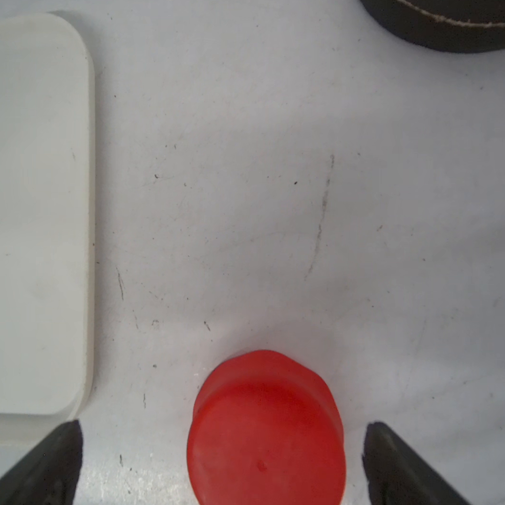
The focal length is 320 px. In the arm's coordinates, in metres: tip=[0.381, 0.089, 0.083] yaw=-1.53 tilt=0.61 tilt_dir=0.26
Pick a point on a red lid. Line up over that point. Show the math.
Red lid: at (264, 446)
Going straight down, the gripper lands at: (237, 403)
Offset right in the picture ≈ 0.011 m
Offset up in the picture ≈ -0.015 m
Picture right, in the arm's axes = (cos(yaw), sin(yaw)) = (cos(-1.53), sin(-1.53)) = (0.041, -0.999)
Picture up, in the arm's axes = (-sin(yaw), cos(yaw)) = (0.999, 0.041)
Move = offset right × picture right + offset up × picture up = 0.011 × (0.041, -0.999) + (-0.015) × (0.999, 0.041) = (-0.015, -0.012) m
Target = tip + move = (0.381, 0.089) + (-0.015, -0.012) = (0.366, 0.077) m
Length of the move = √((-0.015)² + (-0.012)²) = 0.019 m
Lined up before moving (within 0.02 m)? 0.019 < 0.02, so yes
